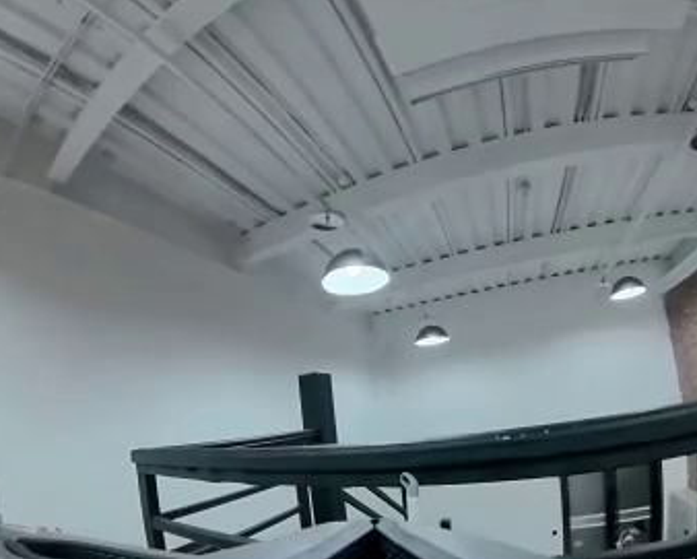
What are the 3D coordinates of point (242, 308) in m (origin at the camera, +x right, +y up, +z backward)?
(-1.093, -0.267, -3.171)

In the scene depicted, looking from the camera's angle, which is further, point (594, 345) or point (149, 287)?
point (594, 345)

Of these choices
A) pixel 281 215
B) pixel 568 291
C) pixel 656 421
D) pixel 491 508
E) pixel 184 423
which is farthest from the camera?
pixel 568 291

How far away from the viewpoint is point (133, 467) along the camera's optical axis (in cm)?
169.2

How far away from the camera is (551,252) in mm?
3564

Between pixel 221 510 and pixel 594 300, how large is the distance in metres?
6.17

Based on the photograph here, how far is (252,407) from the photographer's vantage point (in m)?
2.86

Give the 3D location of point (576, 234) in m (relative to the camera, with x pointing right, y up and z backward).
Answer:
(2.862, 0.733, -3.492)

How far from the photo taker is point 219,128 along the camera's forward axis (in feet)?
7.21

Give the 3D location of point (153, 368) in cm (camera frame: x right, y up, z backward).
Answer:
(-150.5, -59.8, -214.1)

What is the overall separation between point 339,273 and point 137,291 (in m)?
1.55

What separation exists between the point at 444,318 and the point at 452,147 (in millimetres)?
3716

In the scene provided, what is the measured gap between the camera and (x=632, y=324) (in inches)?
160.23

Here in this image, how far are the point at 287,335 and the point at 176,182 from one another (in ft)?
6.57

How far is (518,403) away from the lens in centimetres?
446.1

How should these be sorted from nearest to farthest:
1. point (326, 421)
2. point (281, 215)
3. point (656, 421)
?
point (656, 421), point (326, 421), point (281, 215)

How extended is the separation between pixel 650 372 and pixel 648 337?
609mm

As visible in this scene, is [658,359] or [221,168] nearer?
[221,168]

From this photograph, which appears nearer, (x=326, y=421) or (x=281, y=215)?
(x=326, y=421)

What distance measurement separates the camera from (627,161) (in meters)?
2.39

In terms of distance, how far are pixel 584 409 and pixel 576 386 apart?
41.1cm

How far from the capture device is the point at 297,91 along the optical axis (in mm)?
2018

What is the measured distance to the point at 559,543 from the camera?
3205mm
